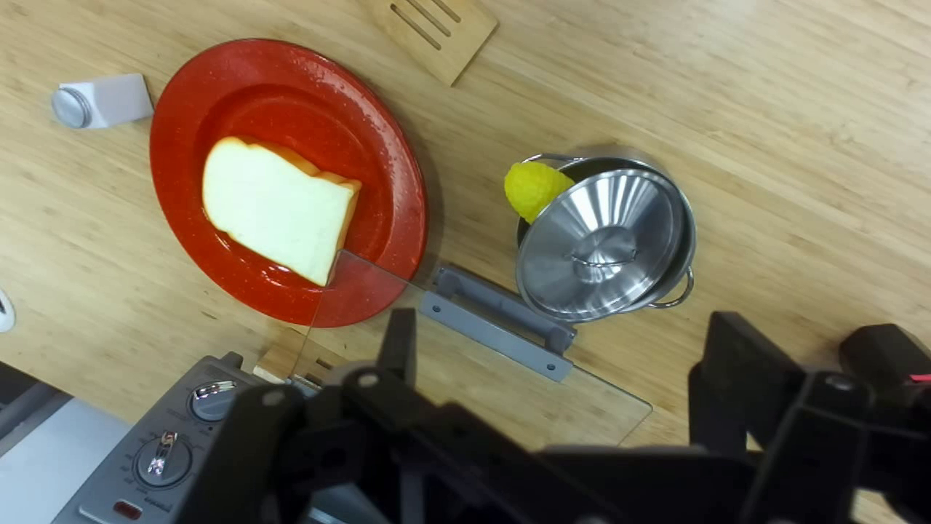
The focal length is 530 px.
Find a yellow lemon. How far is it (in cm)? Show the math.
Position in the image: (534, 183)
Edge pixels: (511, 204), (551, 167)
Span in the image = √((551 - 511)² + (204 - 167)²) = 54 px
Real span ≈ 3.3 cm
Distance = focal length × real span / span in the image = 530 × 3.3 / 54 = 32.4 cm
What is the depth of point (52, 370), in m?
0.690
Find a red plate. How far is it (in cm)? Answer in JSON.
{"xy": [260, 89], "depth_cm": 44.0}
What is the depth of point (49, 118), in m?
0.510
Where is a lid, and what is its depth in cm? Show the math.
Position in the image: (602, 239)
Edge pixels: (528, 303), (674, 186)
Span in the image = √((674 - 528)² + (303 - 186)²) = 187 px
Real span ≈ 12.4 cm
Distance = focal length × real span / span in the image = 530 × 12.4 / 187 = 35.1 cm
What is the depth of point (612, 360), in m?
0.492
